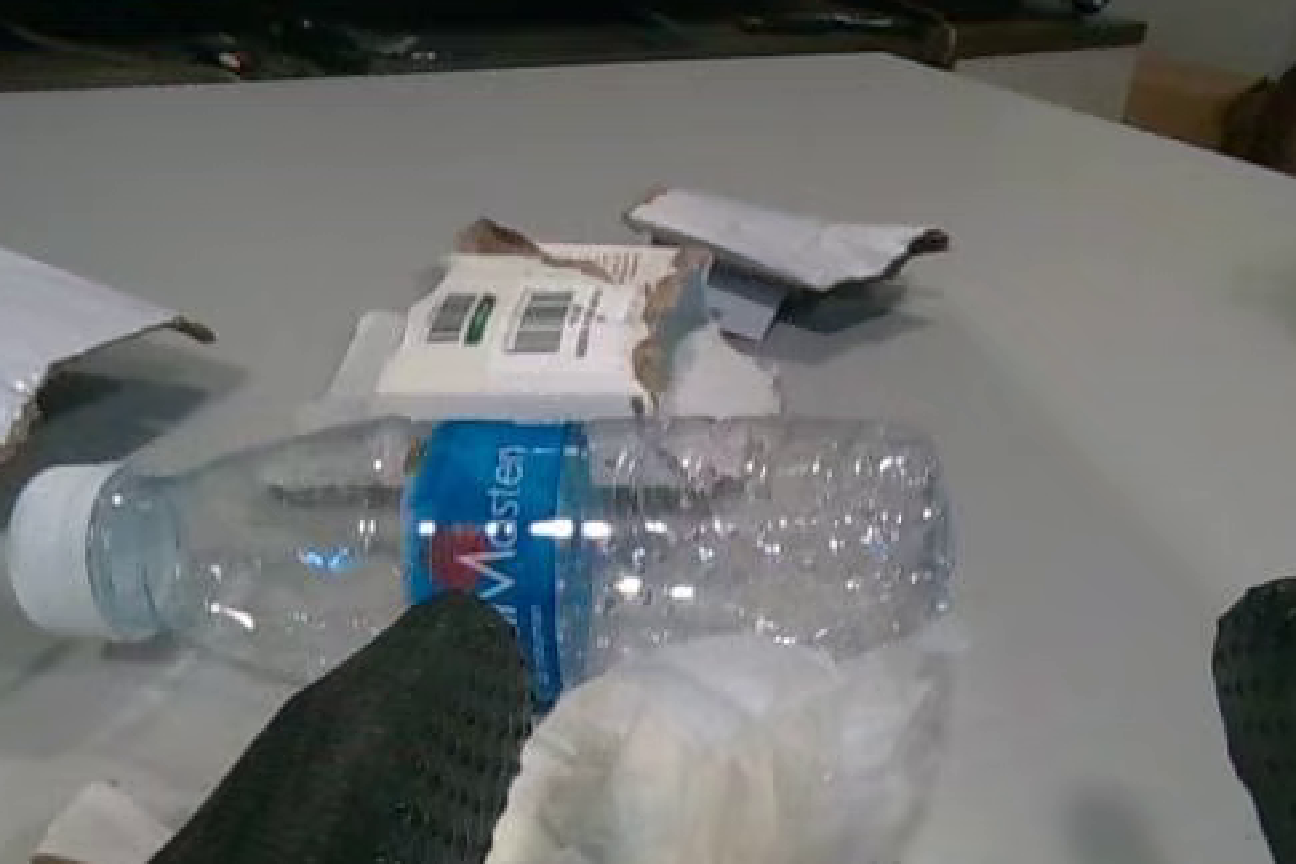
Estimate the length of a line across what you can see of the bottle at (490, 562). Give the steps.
Real size ≈ 16.0 cm
Edge pixels: (9, 562), (950, 562)
Size in pixels = 950 − 9 = 941 px
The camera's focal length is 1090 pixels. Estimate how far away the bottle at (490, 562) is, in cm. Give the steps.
Distance = focal length × real size ÷ size in pixels = 1090 × 16.0 ÷ 941 = 18.5 cm
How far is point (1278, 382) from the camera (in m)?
0.350
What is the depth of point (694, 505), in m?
0.193
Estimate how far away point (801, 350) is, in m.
0.346
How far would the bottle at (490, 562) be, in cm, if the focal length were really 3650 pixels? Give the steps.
Distance = focal length × real size ÷ size in pixels = 3650 × 16.0 ÷ 941 = 62.1 cm
